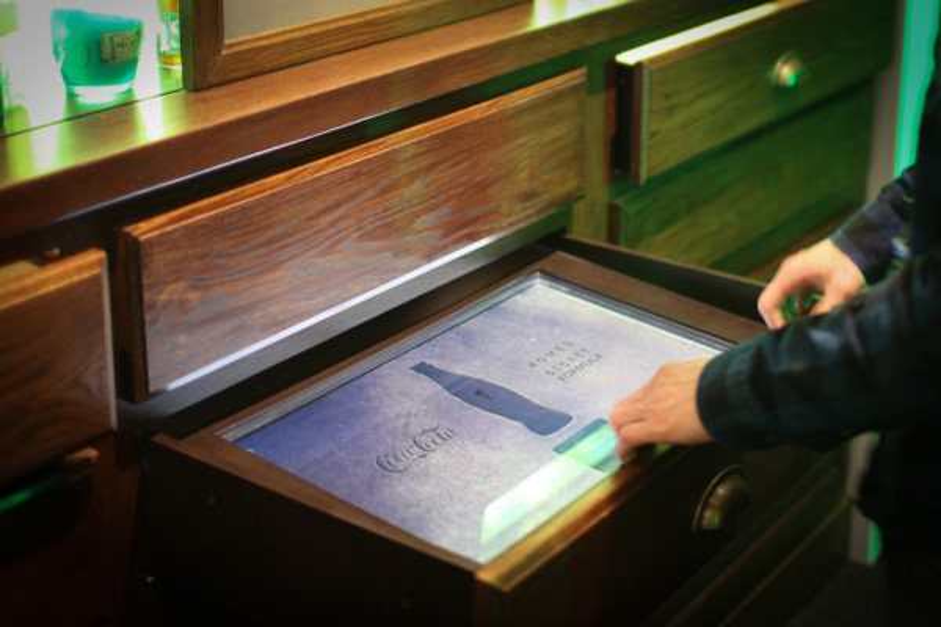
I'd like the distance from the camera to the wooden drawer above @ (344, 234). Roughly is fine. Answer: It's 2.1 metres away.
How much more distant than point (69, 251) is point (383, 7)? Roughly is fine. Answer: 0.4 metres behind.
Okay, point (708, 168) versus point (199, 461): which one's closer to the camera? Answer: The closer one is point (199, 461).
